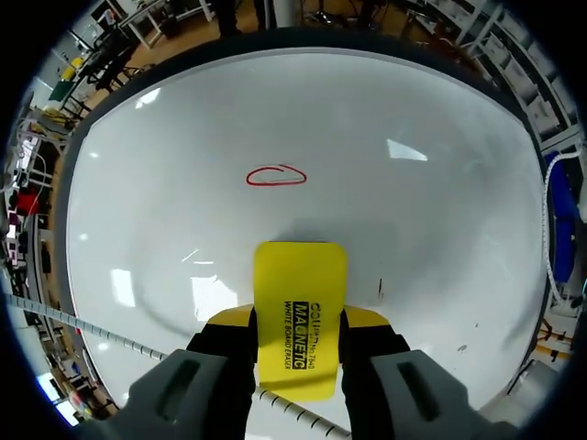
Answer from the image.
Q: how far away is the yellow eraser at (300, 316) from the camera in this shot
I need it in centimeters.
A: ~9.1 cm
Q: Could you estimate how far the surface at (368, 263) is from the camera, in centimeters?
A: ~12.6 cm
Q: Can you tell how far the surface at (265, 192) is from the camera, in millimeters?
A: ~132 mm
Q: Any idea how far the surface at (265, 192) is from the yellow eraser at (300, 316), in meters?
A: ~0.084 m
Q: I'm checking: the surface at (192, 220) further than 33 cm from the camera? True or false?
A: false
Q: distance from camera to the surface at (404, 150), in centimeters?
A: ~13.1 cm
